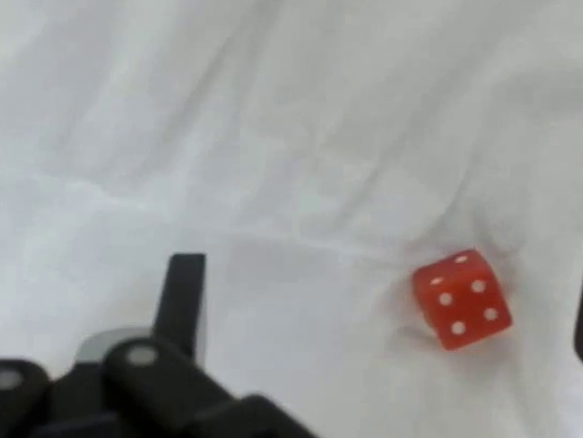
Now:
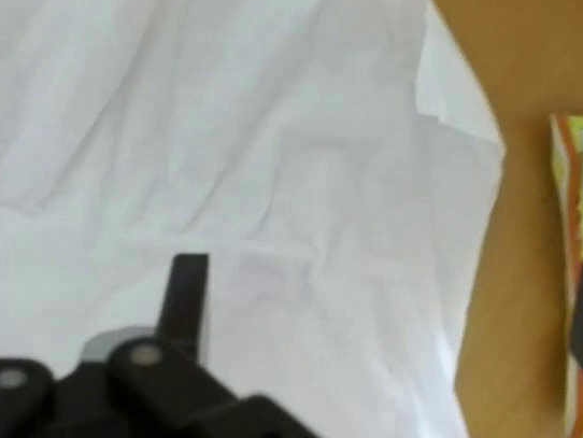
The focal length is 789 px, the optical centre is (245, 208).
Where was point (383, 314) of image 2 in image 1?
out of view
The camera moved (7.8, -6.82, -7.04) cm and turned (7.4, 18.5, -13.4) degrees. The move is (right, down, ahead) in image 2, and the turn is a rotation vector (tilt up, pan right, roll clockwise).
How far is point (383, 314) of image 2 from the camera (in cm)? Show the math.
Match in image 1: out of view, so can't triangulate
Depth: about 27.2 cm
